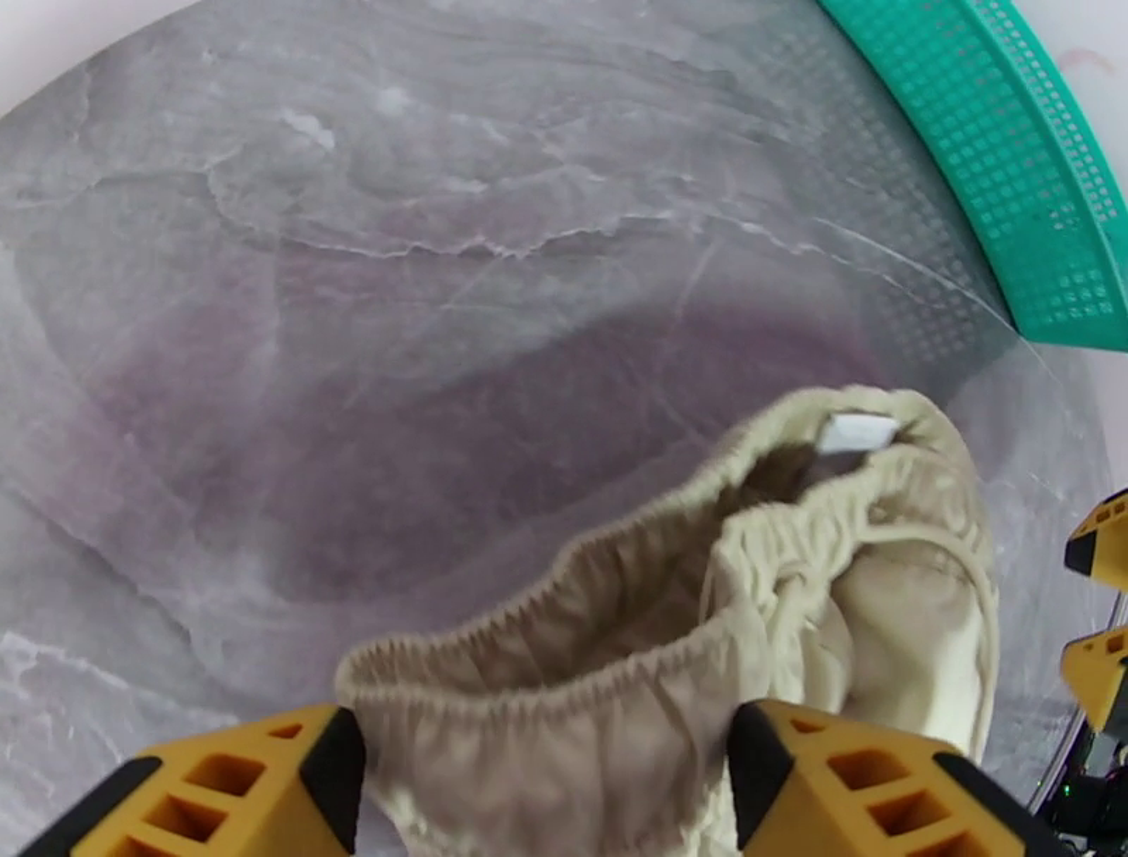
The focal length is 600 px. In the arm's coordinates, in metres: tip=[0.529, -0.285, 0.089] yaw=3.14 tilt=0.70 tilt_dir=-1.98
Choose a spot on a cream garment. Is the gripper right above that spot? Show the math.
Cream garment: pixel (846, 606)
Going straight down, the gripper lands at: (561, 732)
Offset right in the image: about 0.105 m
Offset up in the image: about 0.008 m
Image right, in the arm's axes = (cos(yaw), sin(yaw)) = (cos(3.14), sin(3.14)) = (-1.000, 0.002)
Image up, in the arm's axes = (-sin(yaw), cos(yaw)) = (-0.002, -1.000)
Move = offset right * image right + offset up * image up = 0.105 * (-1.000, 0.002) + 0.008 * (-0.002, -1.000) = (-0.105, -0.008) m
New position = tip + move = (0.529, -0.285) + (-0.105, -0.008) = (0.424, -0.293) m
Distance to move = sqrt((-0.105)^2 + (-0.008)^2) = 0.105 m
Lined up (within 0.02 m)? 0.105 >= 0.02, so no
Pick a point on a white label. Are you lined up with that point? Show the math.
White label: pixel (857, 432)
Going straight down, the gripper lands at: (561, 732)
Offset right in the image: about 0.108 m
Offset up in the image: about 0.062 m
Image right, in the arm's axes = (cos(yaw), sin(yaw)) = (cos(3.14), sin(3.14)) = (-1.000, 0.002)
Image up, in the arm's axes = (-sin(yaw), cos(yaw)) = (-0.002, -1.000)
Move = offset right * image right + offset up * image up = 0.108 * (-1.000, 0.002) + 0.062 * (-0.002, -1.000) = (-0.108, -0.062) m
New position = tip + move = (0.529, -0.285) + (-0.108, -0.062) = (0.421, -0.347) m
Distance to move = sqrt((-0.108)^2 + (-0.062)^2) = 0.125 m
Lined up (within 0.02 m)? 0.125 >= 0.02, so no
